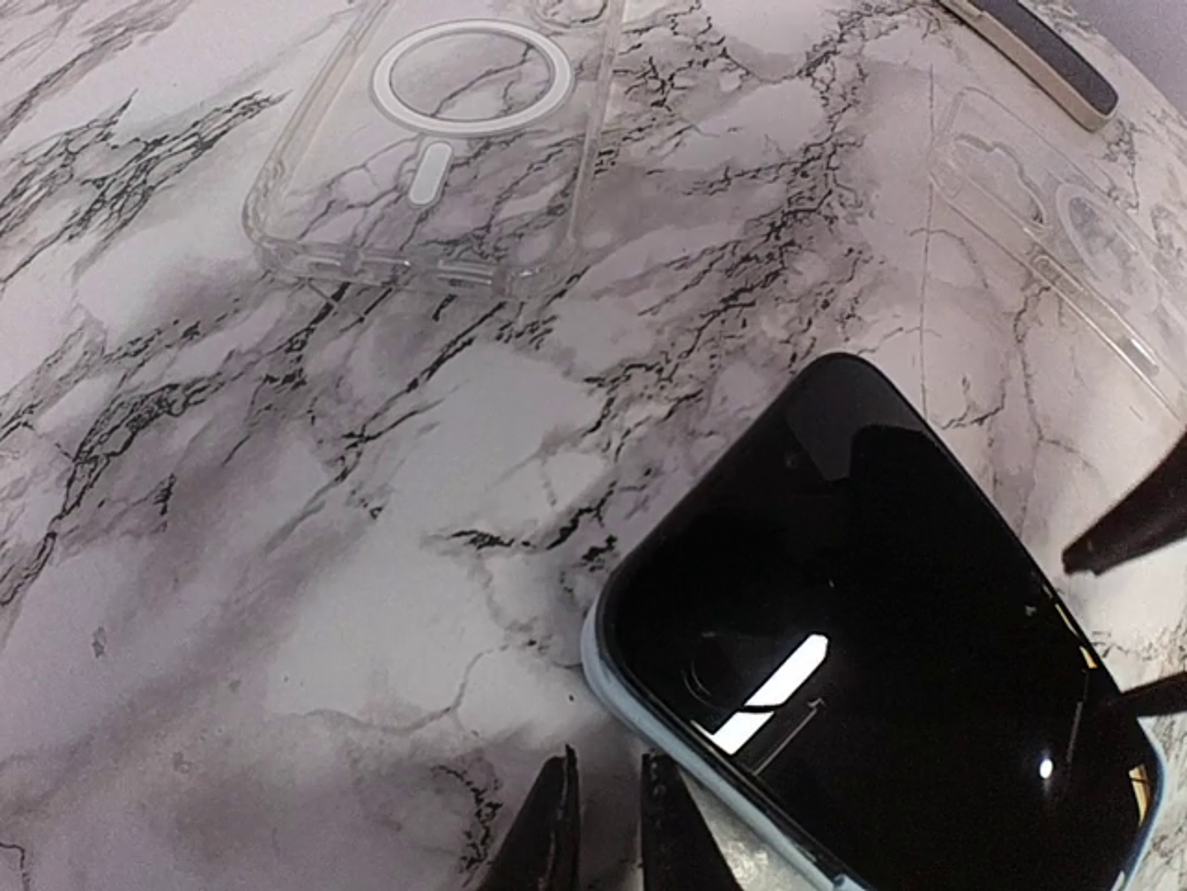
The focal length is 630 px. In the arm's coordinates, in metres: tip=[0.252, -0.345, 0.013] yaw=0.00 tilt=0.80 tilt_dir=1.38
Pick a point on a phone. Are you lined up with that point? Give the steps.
Phone: at (835, 632)
Spot straight below the gripper: (605, 779)
Gap right in the picture ≈ 0.034 m
Gap up in the picture ≈ 0.023 m
Picture right, in the arm's axes = (cos(yaw), sin(yaw)) = (cos(0.00), sin(0.00)) = (1.000, 0.000)
Picture up, in the arm's axes = (-sin(yaw), cos(yaw)) = (0.000, 1.000)
Move = gap right * picture right + gap up * picture up = 0.034 * (1.000, 0.000) + 0.023 * (0.000, 1.000) = (0.034, 0.023) m
New position = tip + move = (0.252, -0.345) + (0.034, 0.023) = (0.286, -0.322) m
Distance to move = sqrt(0.034^2 + 0.023^2) = 0.041 m
Lined up (within 0.02 m)? 0.041 >= 0.02, so no
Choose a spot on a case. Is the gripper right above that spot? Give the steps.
Case: at (431, 166)
Spot straight below the gripper: (605, 779)
Gap right in the picture ≈ -0.040 m
Gap up in the picture ≈ 0.130 m
Picture right, in the arm's axes = (cos(yaw), sin(yaw)) = (cos(0.00), sin(0.00)) = (1.000, 0.000)
Picture up, in the arm's axes = (-sin(yaw), cos(yaw)) = (0.000, 1.000)
Move = gap right * picture right + gap up * picture up = -0.040 * (1.000, 0.000) + 0.130 * (0.000, 1.000) = (-0.040, 0.130) m
New position = tip + move = (0.252, -0.345) + (-0.040, 0.130) = (0.212, -0.215) m
Distance to move = sqrt((-0.040)^2 + 0.130^2) = 0.136 m
Lined up (within 0.02 m)? 0.136 >= 0.02, so no
